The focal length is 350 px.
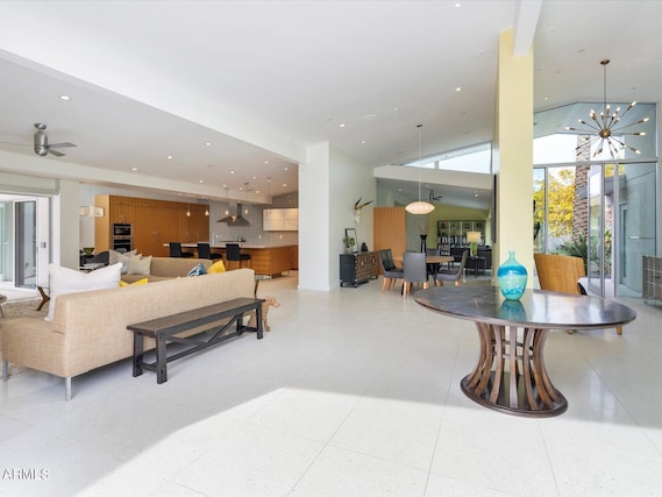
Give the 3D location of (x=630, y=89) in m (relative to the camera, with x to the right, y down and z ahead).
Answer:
(5.01, -2.67, 5.78)

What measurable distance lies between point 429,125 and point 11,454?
291 inches

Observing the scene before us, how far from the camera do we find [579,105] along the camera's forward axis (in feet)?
21.8

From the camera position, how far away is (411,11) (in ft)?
11.0

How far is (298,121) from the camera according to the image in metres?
5.99

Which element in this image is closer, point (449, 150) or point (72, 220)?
point (72, 220)

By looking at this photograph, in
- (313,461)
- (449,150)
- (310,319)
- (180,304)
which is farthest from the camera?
(449,150)

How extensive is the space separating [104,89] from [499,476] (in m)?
4.49

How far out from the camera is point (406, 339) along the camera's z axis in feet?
12.9

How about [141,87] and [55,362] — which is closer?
[55,362]

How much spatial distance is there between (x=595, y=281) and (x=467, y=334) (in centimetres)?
428

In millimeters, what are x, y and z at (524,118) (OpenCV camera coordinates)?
(2136, -1439, 3842)

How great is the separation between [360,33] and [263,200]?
362 inches

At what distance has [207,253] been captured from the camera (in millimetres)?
9057

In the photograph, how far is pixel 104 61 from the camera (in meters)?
3.52

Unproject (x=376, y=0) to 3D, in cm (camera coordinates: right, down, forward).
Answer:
(41, -223, 316)

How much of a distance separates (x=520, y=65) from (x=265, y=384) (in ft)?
13.7

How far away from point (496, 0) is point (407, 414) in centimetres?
374

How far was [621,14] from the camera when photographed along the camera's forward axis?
12.3 ft

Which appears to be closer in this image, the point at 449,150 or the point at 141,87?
the point at 141,87

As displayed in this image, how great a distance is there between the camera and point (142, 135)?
5801 millimetres

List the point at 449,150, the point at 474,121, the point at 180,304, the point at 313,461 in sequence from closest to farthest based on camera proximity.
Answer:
1. the point at 313,461
2. the point at 180,304
3. the point at 474,121
4. the point at 449,150

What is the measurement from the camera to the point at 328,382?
110 inches
